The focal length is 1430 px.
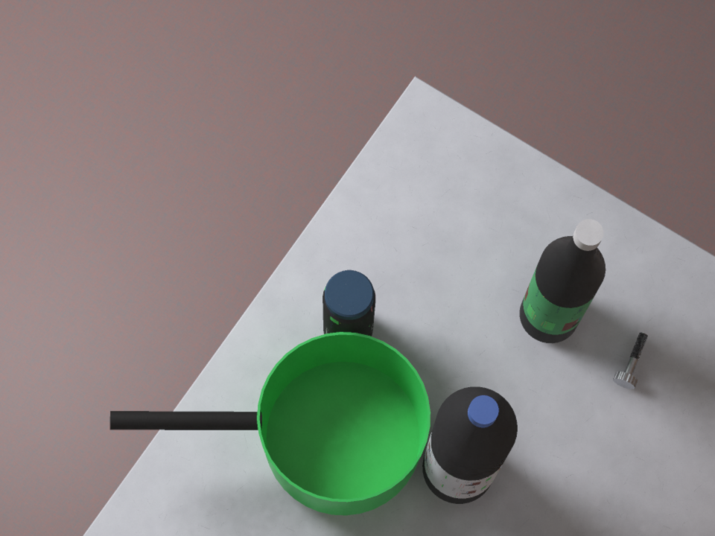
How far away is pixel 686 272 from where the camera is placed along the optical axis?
1830mm

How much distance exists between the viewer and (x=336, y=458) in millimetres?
1741

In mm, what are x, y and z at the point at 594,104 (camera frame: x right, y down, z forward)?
(453, -312, 2727)

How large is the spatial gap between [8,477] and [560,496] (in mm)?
1134

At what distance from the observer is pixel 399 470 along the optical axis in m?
1.737

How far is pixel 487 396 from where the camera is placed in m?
1.454

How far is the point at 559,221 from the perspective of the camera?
1.850 m

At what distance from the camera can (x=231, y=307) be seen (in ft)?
8.478

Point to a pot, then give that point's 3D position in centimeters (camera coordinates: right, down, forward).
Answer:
(327, 422), at (-3.7, 19.0, 175.5)

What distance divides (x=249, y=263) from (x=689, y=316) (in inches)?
39.92

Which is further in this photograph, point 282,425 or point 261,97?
point 261,97

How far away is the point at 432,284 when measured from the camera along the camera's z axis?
181.9 cm

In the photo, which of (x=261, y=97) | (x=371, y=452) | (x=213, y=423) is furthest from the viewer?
(x=261, y=97)

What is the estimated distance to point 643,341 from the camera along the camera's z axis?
177.9 cm

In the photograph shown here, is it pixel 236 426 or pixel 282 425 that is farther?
pixel 282 425

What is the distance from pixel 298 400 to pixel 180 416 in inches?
7.42

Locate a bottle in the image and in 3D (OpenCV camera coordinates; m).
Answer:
(564,284), at (0.233, 0.019, 1.607)

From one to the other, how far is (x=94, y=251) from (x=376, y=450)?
1.037 metres

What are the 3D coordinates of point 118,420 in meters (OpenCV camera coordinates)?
(-0.270, 0.172, 1.609)
